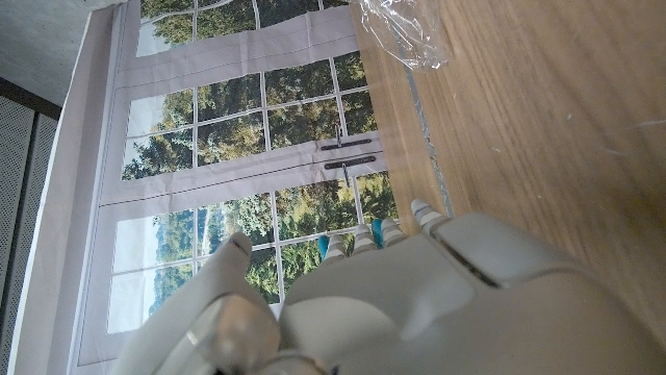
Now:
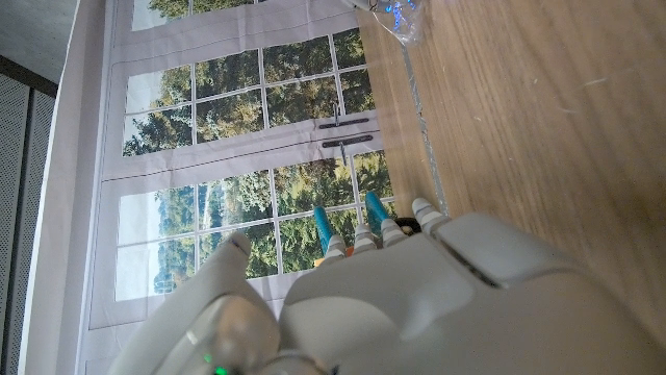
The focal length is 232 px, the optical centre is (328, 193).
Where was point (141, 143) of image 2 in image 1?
[140, 166]
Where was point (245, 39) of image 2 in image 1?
[247, 63]
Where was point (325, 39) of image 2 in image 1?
[326, 62]
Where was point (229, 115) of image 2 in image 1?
[230, 137]
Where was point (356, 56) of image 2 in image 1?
[357, 78]
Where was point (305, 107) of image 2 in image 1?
[307, 129]
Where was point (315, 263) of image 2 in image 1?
hidden
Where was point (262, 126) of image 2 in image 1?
[264, 148]
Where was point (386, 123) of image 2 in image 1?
[389, 143]
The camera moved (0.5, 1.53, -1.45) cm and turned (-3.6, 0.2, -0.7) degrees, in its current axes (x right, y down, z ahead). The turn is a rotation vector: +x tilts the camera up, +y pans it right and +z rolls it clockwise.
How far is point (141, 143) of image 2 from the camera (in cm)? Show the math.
In image 1: (140, 166)
Lens distortion: small
Corrected for the turn = (140, 166) rotated by (3.6, -0.2, 0.7) degrees = (137, 149)
Shift in y = 149 - 143 = 6 px, too small to triangulate
Depth ≈ 62.3 cm
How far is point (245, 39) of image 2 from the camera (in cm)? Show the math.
In image 1: (247, 63)
Lens distortion: small, but non-square pixels can throw off triangulation
Depth ≈ 66.1 cm
